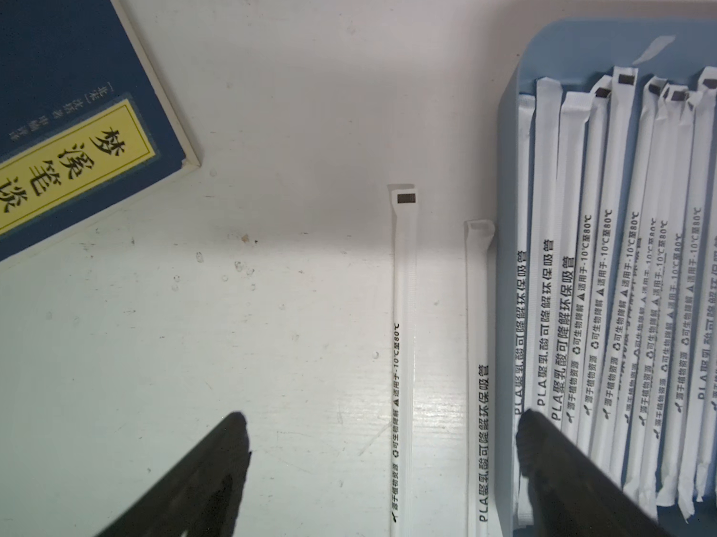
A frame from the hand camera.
The navy book at pixel x=38, y=114 within 18 centimeters of the fingers' ends? (Y/N)
=> N
